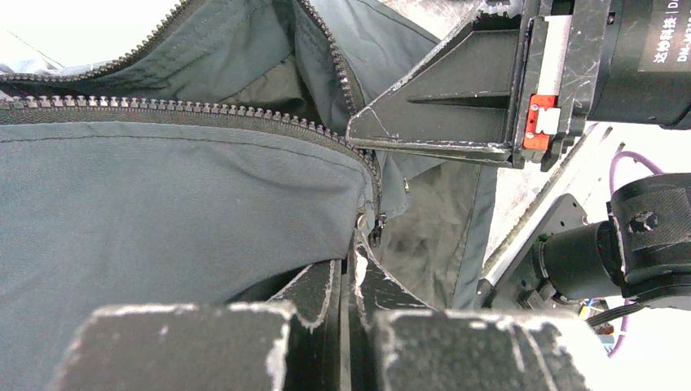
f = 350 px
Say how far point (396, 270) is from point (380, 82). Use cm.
16.5 cm
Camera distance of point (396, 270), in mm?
264 mm
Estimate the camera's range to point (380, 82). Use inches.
12.4 in
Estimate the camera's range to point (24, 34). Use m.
0.206 m
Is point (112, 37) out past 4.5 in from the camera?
Yes
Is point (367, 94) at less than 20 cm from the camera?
No
